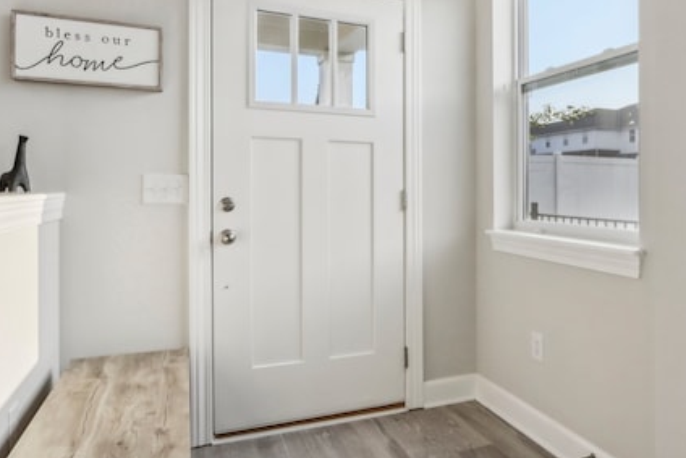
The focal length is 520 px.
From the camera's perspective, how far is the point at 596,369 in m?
1.90

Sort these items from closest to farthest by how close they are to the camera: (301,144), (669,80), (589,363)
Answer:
1. (669,80)
2. (589,363)
3. (301,144)

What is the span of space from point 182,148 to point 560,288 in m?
1.67

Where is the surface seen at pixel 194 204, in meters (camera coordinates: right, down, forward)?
(-0.60, -0.11, 2.25)

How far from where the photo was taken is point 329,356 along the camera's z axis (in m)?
2.52

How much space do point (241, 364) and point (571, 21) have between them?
6.73ft

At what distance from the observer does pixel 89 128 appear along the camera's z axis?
7.05 feet

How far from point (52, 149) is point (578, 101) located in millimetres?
2084

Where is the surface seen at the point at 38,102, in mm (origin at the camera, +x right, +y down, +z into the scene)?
(-1139, -486, 2097)

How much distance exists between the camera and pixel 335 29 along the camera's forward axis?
7.89 ft

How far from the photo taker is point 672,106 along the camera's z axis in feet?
4.63

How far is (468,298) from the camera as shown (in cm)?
272

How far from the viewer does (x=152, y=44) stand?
2169 millimetres

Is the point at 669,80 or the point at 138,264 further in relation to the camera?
the point at 138,264

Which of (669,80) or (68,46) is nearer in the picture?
(669,80)

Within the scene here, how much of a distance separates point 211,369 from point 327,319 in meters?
0.53

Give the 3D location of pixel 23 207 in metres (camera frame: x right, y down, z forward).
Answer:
(-0.88, -0.07, 1.59)

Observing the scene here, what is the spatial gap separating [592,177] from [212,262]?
161cm

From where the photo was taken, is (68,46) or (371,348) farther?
(371,348)

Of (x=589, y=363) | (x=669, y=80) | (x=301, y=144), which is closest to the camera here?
(x=669, y=80)

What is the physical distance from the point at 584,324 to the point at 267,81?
1683 mm

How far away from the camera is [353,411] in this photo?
256cm

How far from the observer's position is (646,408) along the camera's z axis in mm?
1681
